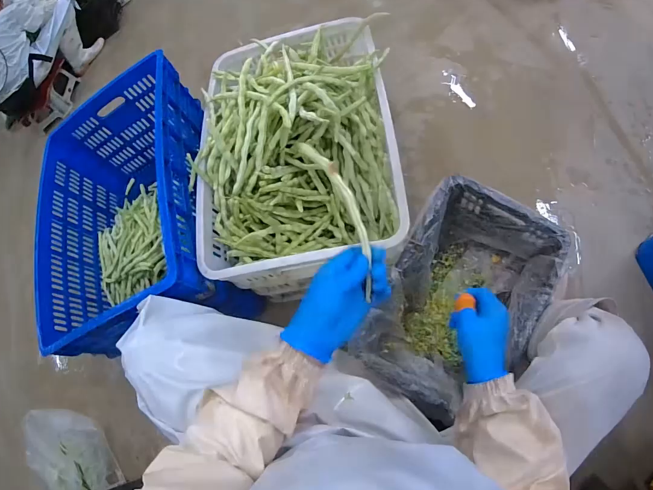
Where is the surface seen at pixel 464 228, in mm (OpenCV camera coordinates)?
(293, -38, 756)

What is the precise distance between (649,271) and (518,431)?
0.616 meters

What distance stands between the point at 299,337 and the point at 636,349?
0.391m

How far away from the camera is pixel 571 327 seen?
39.1 cm

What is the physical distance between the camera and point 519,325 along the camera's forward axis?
0.560 meters

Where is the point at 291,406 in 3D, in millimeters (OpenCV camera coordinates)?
(-41, 165, 357)

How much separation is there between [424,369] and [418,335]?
0.365 feet

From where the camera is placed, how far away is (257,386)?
34.7 centimetres

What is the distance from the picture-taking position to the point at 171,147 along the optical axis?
27.59 inches

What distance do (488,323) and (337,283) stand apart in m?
0.178

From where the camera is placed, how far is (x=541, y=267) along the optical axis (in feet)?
1.954

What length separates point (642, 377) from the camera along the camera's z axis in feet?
0.937

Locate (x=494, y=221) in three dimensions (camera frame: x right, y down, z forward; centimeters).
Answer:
(33.4, -5.0, 69.0)

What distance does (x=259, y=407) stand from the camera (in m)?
0.341

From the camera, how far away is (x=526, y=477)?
29.1 centimetres

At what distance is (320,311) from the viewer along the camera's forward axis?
1.250 ft

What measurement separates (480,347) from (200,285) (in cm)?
48.5
